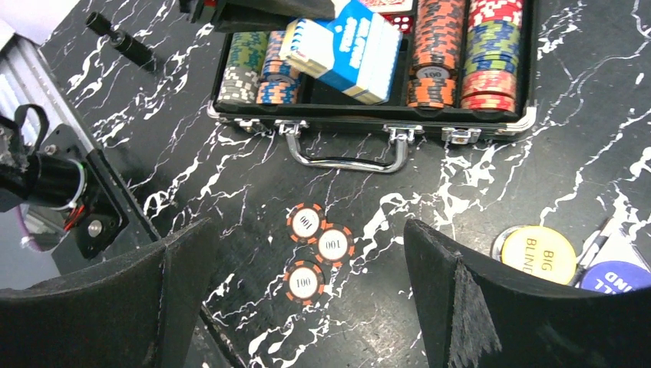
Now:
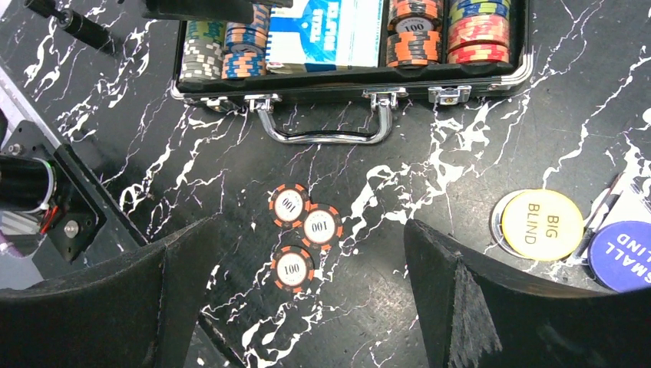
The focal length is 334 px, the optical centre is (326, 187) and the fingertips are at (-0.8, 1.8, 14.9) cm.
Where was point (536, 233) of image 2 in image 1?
[533, 265]
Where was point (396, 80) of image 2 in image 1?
[414, 118]
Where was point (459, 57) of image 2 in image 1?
[471, 103]
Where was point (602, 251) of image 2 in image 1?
[591, 287]
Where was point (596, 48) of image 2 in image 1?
[591, 106]
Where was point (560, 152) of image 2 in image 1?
[557, 194]
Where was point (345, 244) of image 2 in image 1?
[355, 262]
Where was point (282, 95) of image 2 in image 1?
[309, 122]
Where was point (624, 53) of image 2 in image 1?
[615, 113]
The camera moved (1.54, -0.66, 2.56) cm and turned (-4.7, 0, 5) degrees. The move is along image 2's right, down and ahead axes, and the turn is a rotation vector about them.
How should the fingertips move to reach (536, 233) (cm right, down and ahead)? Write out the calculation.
In image 1: (533, 265)
Lens distortion: small
Without the rotation = (533, 265) rotated by (4.7, 0, -5) degrees = (535, 219)
Disparity in y = 219 − 233 = -14 px
Pixels from centre = 219 − 187 = 32 px
Depth = (focal length × move down − pixels from centre × move ahead) ÷ disparity = (334 × (-0.66) − 32 × 2.56) ÷ (-14) = (-220.44 − 81.92) ÷ (-14) = -302.36 ÷ (-14) = 21.6 cm
Right of the camera ≈ 13.8 cm
Down from the camera ≈ 3.0 cm
From the fingertips = (right, down, depth) − fingertips = (13.8, 3.0, 21.6) − (-0.8, 1.8, 14.9) = (14.6, 1.2, 6.7) cm
If I closed now, would that point be between the fingertips? no
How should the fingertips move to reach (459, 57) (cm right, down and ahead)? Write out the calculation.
In image 1: (471, 103)
Lens distortion: small
Without the rotation = (471, 103) rotated by (4.7, 0, -5) degrees = (465, 60)
Disparity in x = 465 − 459 = 6 px, too small to triangulate
Depth by eye ≈ 22.1 cm
Right of the camera = (x − centre x) × depth ÷ focal length = (459 − 326) × 22.1 ÷ 334 = 8.8 cm
Down from the camera = (y − centre y) × depth ÷ focal length = (57 − 187) × 22.1 ÷ 334 = -8.6 cm
From the fingertips = (right, down, depth) − fingertips = (8.8, -8.6, 22.1) − (-0.8, 1.8, 14.9) = (9.6, -10.4, 7.2) cm
If I closed now, would that point be between the fingertips? no
